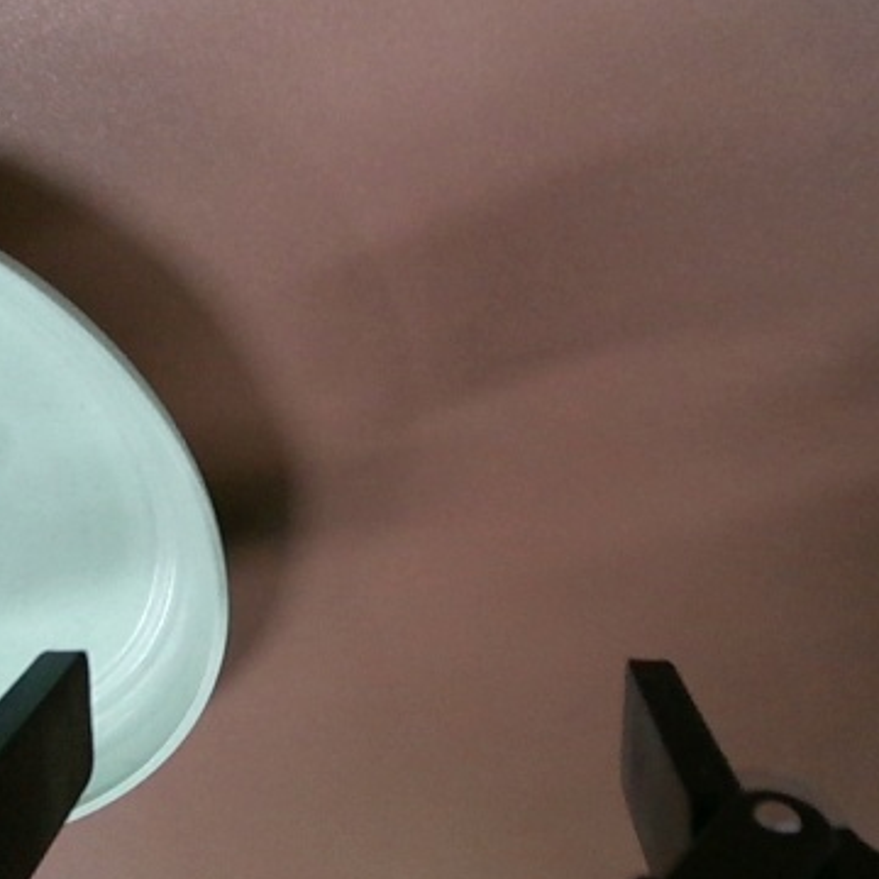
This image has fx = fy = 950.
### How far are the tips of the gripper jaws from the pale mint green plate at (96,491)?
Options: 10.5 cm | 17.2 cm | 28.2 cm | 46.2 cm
10.5 cm

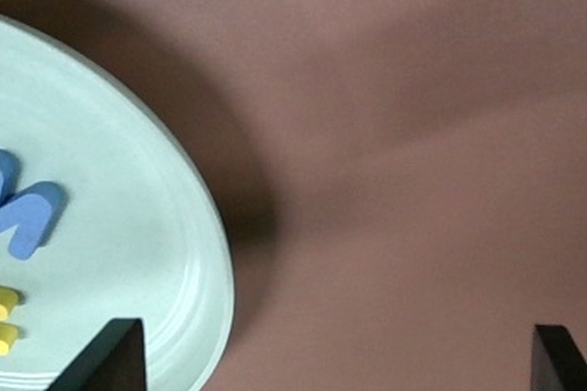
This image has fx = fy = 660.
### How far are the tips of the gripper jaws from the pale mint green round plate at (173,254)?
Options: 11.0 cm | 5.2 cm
11.0 cm

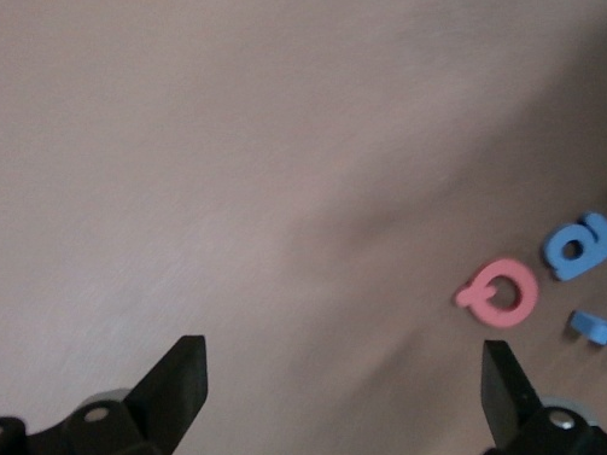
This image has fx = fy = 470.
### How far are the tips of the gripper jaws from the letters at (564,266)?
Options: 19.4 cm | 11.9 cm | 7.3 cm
11.9 cm

